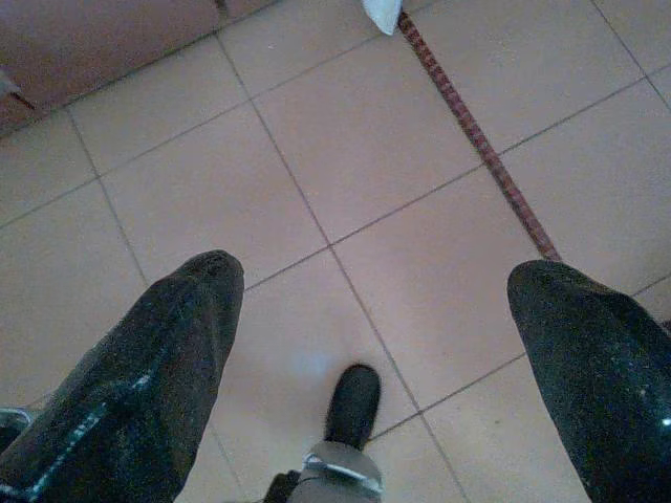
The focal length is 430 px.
1. Is the point at 565,370 further away from the camera than the point at 344,263?
no
2. how far apart the point at 565,370 and the point at 101,250
(in centimetres) Round it.
approximately 75 cm
3. If I'm looking through this camera, how far away is the point at 515,137? (in centimetres) Round it.
approximately 71 cm
4. Estimate the camera's range to the point at 101,250. (in centimetres) Round it.
approximately 70 cm
5. Estimate how far the point at 344,263 lies from the point at 478,364 in the physical scene. (in centimetres) Round it.
approximately 26 cm
6. how far apart the point at 22,224 and the point at 515,137
(in centimetres) Round it.
approximately 85 cm
